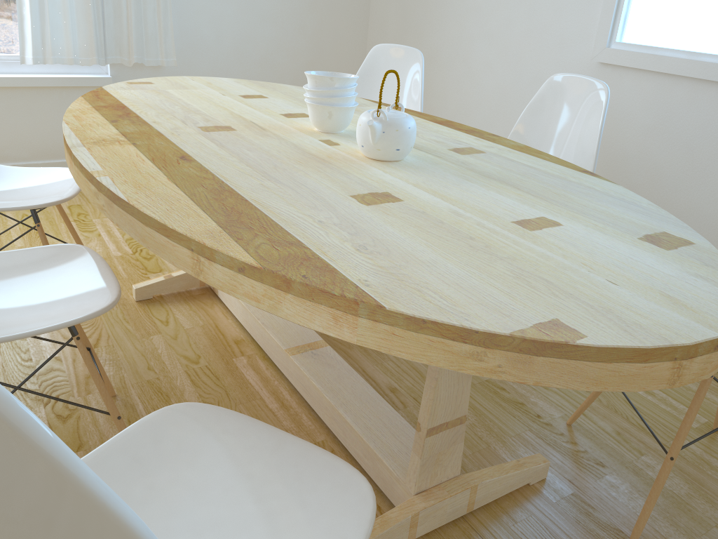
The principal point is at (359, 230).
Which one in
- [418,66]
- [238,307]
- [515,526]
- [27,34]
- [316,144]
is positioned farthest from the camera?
[27,34]

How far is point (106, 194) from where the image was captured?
1.16 meters

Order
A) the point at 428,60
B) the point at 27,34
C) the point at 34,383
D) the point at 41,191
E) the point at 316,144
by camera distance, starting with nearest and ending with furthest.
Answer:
1. the point at 316,144
2. the point at 34,383
3. the point at 41,191
4. the point at 27,34
5. the point at 428,60

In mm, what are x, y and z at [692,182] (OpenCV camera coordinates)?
(1344, -194, 2501)

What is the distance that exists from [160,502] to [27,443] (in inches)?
21.2

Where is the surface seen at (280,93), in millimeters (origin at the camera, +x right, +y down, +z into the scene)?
(-291, -503, 2288)

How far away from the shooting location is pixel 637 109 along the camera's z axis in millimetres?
2660

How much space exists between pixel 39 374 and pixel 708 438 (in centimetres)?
193

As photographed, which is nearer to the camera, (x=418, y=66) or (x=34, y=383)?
(x=34, y=383)

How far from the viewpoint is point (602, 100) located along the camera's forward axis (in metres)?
2.02

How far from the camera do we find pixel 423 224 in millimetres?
1102

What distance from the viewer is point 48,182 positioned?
1.96 metres

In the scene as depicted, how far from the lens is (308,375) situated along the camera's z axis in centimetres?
173

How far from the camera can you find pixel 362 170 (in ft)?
4.61

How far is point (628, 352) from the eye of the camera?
2.51 ft

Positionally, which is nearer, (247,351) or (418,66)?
(247,351)

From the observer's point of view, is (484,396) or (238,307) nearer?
(484,396)

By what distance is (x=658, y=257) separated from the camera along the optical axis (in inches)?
41.3

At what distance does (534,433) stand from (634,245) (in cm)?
83

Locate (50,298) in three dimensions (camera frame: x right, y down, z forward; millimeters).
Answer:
(-645, 143, 1299)

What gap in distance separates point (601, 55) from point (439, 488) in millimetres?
2094

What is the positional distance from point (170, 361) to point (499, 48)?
2.34 metres

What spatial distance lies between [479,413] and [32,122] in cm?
284
